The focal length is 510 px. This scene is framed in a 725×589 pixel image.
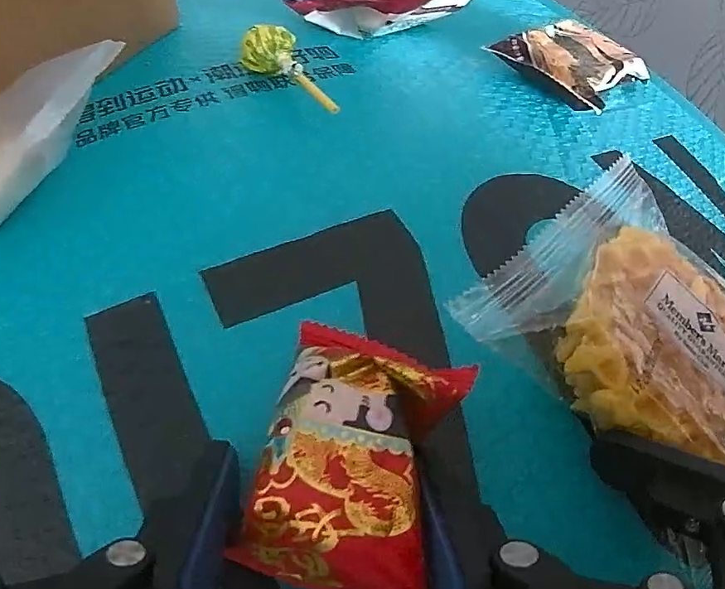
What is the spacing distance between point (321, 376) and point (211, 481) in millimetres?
32

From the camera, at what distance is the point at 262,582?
0.104m

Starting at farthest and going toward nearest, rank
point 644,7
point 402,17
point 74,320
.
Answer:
point 644,7 > point 402,17 > point 74,320

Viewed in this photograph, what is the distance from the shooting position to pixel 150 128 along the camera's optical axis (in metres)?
0.194

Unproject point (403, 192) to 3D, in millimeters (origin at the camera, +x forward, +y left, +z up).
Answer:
(185, -16, 38)

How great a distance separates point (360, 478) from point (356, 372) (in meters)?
0.023

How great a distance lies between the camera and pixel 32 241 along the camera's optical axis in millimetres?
153

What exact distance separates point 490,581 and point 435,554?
0.053 ft

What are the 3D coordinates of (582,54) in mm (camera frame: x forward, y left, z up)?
(240, -123, 133)

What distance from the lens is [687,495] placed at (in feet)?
0.320

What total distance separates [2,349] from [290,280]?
0.311 ft

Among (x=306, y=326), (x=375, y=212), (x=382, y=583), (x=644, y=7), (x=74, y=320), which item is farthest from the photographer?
(x=644, y=7)

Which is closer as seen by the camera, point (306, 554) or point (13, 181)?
point (306, 554)

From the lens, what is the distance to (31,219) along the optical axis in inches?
6.27

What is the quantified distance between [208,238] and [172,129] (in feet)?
0.217

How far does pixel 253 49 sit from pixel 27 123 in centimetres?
11.0

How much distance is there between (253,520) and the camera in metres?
0.092

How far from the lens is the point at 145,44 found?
0.767ft

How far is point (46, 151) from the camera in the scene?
0.144m

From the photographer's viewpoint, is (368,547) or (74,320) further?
(74,320)

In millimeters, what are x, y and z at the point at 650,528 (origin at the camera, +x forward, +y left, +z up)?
(122, -87, -67)

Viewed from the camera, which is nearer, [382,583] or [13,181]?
[382,583]

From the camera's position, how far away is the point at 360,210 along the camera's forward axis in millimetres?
177
